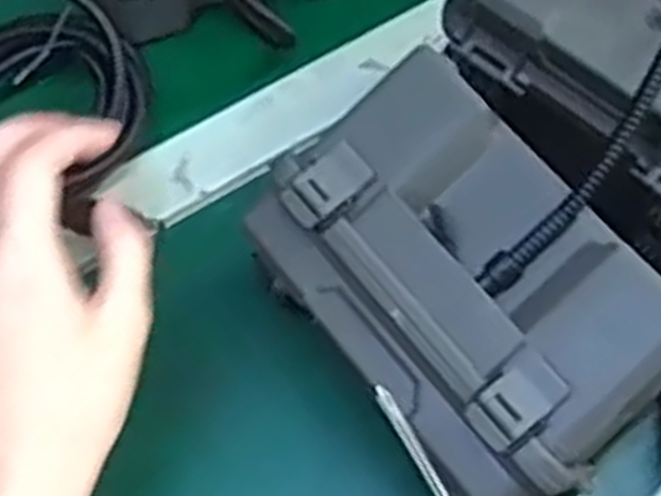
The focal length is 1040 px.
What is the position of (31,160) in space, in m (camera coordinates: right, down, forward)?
(-0.110, -0.032, 0.388)

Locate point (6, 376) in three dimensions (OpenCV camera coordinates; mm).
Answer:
(-110, 43, 363)

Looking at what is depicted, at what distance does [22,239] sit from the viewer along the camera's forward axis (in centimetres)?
37.0

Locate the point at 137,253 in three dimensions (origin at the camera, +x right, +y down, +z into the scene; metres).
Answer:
(-0.074, 0.002, 0.407)

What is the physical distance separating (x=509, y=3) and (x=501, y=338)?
150mm

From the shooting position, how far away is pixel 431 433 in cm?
39.2

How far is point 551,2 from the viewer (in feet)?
1.452

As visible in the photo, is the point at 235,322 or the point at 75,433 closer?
the point at 75,433

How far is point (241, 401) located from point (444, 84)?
17.8 centimetres

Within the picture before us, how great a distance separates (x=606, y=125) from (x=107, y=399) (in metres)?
0.231

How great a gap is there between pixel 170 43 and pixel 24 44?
81 millimetres

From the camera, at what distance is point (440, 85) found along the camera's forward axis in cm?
41.8

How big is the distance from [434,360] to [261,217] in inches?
3.69

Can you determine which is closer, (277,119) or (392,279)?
(392,279)

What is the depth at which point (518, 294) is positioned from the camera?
0.407 m

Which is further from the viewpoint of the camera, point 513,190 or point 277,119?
point 277,119

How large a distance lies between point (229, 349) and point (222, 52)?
0.184 metres

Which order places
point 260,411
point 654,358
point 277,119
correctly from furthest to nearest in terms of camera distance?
point 277,119
point 260,411
point 654,358

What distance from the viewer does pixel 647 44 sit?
42.5 cm

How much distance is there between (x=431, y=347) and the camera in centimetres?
39.5

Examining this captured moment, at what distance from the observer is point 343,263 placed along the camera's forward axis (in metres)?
0.414

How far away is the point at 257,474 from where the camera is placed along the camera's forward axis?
1.550ft

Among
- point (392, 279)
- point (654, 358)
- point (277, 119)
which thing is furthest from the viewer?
point (277, 119)
